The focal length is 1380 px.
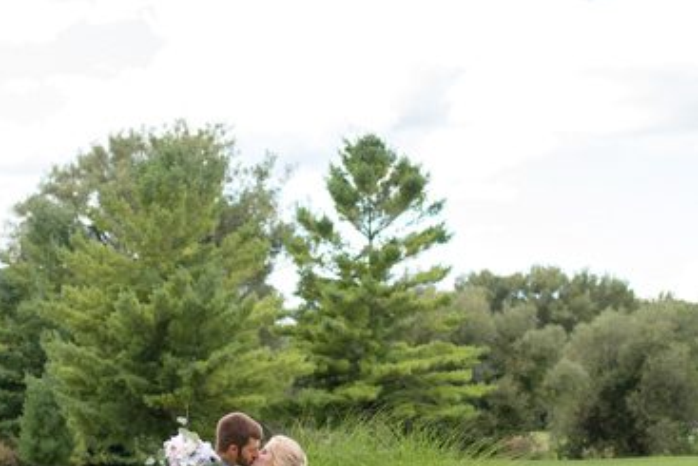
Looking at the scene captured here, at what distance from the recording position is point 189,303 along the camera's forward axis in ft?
98.1

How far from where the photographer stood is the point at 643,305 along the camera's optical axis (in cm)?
5073

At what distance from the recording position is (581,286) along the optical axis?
201 ft

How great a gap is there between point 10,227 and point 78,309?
80.4 feet

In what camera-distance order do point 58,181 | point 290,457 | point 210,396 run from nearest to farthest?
point 290,457, point 210,396, point 58,181

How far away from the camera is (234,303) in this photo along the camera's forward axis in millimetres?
32727

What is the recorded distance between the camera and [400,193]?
35.9m

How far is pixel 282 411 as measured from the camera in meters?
34.9

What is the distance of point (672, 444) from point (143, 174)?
18573mm

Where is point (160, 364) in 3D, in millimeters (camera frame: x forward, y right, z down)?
(30199, -4151, 2890)

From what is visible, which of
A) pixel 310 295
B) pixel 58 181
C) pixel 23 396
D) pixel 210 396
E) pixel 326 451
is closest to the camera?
pixel 326 451

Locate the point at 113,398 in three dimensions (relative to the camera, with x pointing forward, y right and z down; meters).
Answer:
(30.45, -5.26, 3.69)

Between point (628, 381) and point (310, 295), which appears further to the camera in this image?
point (628, 381)

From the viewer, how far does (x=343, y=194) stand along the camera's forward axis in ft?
117

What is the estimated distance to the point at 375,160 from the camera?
3582cm

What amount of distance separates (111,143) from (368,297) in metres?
23.6

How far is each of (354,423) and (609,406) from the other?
3377cm

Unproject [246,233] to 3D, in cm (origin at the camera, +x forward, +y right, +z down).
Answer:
(4416, -329, 1)

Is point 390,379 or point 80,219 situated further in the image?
point 80,219

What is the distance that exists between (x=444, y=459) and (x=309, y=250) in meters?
25.1

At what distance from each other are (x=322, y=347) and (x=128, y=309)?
6623 millimetres

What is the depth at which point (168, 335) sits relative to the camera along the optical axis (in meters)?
30.3

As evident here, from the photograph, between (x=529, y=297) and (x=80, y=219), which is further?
(x=529, y=297)
